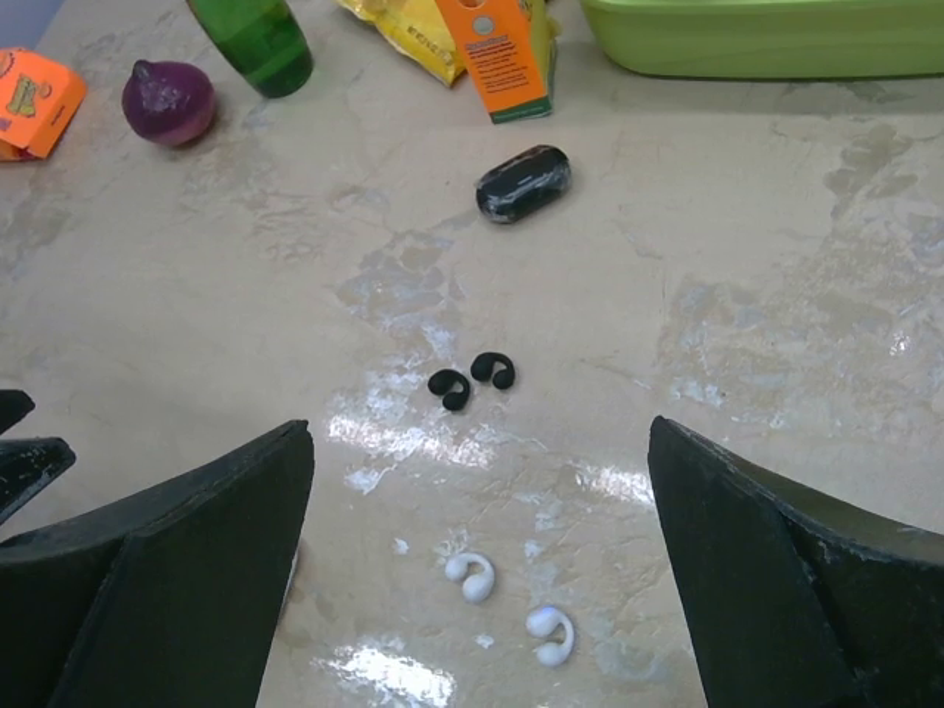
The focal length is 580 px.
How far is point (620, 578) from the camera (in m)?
0.301
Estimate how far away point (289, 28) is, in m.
0.465
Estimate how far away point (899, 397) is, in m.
0.298
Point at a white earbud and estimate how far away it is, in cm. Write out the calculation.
Location: (477, 589)
Edges: (455, 554), (489, 594)
Size in the image = √((489 − 455)² + (594 − 554)²) = 52 px
True size ≈ 2.8 cm
Depth = focal length × true size / size in the image = 580 × 2.8 / 52 = 31.2 cm
